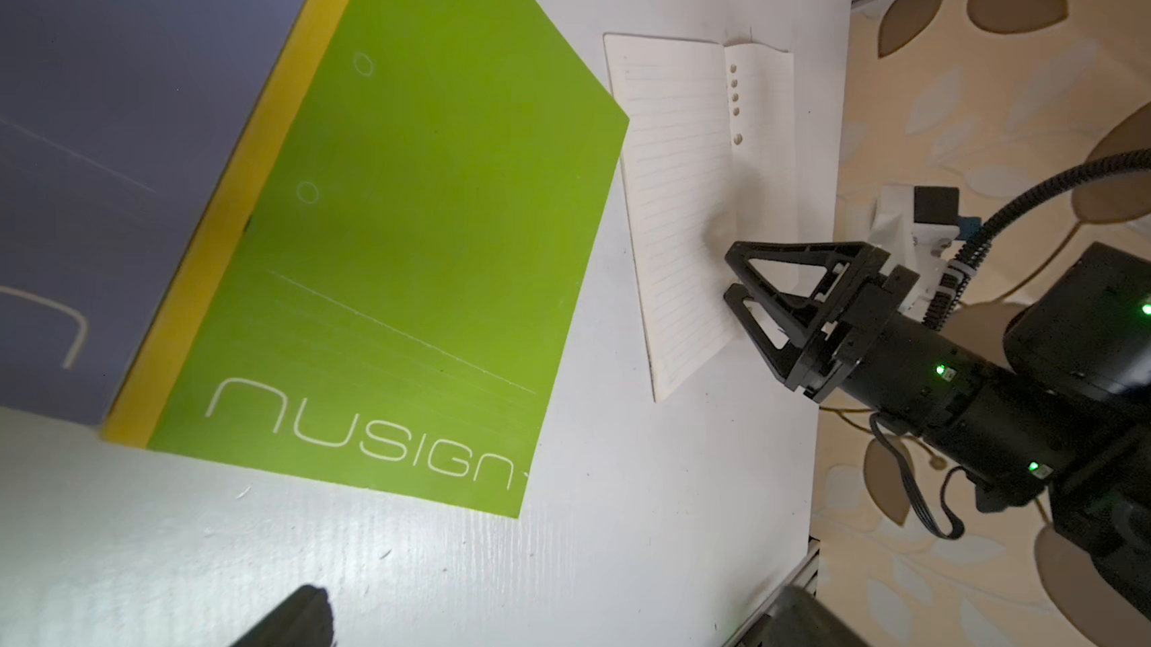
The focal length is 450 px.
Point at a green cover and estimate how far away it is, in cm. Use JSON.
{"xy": [377, 350], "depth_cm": 16.8}
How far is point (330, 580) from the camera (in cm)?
16.2
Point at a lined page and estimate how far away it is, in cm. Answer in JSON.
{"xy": [669, 76], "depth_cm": 29.3}
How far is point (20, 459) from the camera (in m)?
0.108
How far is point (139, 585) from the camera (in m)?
0.125
